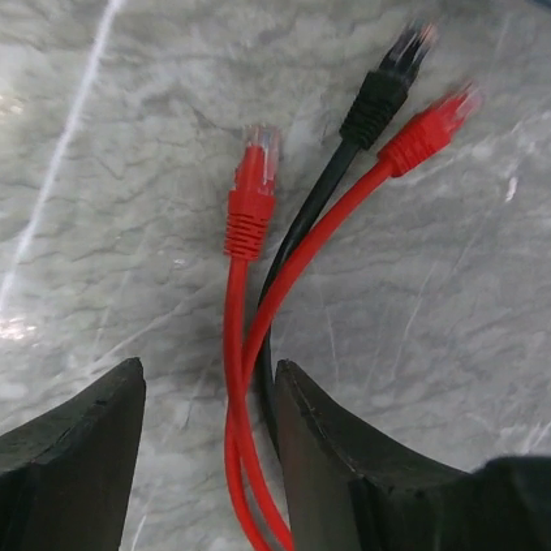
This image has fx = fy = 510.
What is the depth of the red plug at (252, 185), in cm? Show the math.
True size ≈ 4.4 cm
Endpoints: (246, 261), (257, 126)
Size in pixels = sqrt((257 - 246)^2 + (261 - 126)^2) = 135 px
Depth = focal length * true size / size in pixels = 510 * 4.4 / 135 = 16.6 cm
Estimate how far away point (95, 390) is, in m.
0.116
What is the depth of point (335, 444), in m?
0.085
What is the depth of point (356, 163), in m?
0.179
